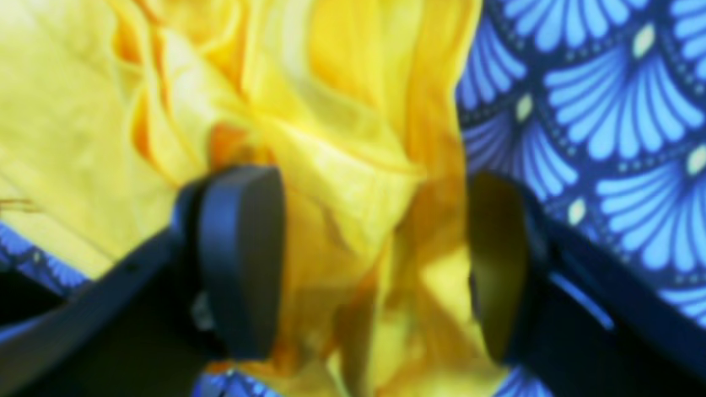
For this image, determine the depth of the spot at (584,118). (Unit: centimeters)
The depth is 10.7 cm.
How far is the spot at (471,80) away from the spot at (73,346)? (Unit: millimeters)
Roughly 100 mm in a straight line.
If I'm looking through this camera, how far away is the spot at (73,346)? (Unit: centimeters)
Maybe 6.3 cm.
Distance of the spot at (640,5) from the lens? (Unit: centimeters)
It's about 9.8 cm away.
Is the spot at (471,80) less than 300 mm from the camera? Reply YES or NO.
YES
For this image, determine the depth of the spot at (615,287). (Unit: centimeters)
Around 6.7 cm.
